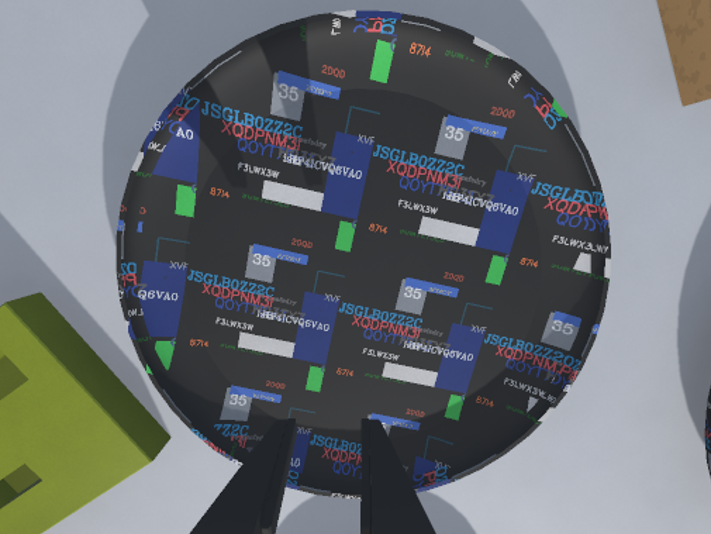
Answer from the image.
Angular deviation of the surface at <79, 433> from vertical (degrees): 90°
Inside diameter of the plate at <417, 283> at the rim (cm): 16 centimetres
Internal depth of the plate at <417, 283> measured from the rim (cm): 1 centimetre
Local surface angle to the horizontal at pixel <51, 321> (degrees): 90°
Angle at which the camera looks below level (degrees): 81°
